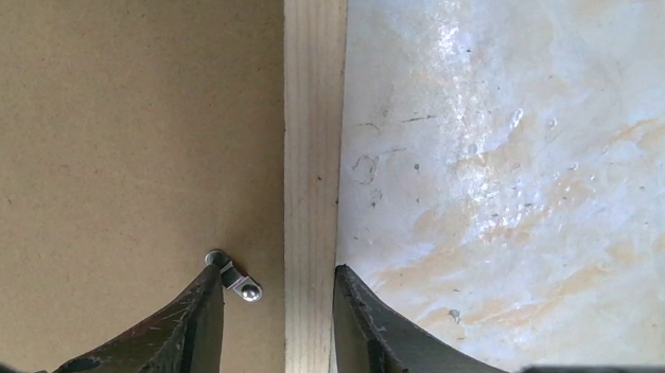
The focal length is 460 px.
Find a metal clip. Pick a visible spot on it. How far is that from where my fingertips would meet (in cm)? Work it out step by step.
Where the fingertips would meet: pixel (280, 275), depth ≈ 14.9 cm
Metal clip: pixel (238, 282), depth ≈ 15.8 cm
Ahead = object depth − fingertip depth = 15.8 − 14.9 = 0.9 cm
Right of the fingertips ≈ -1.5 cm
Down from the fingertips ≈ 0.4 cm
Straight-line distance = √(ahead² + right² + down²) = √(0.9² + (-1.5)² + 0.4²) = 1.8 cm
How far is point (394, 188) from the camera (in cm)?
14.7
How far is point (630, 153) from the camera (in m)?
0.138
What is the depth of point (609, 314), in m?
0.161
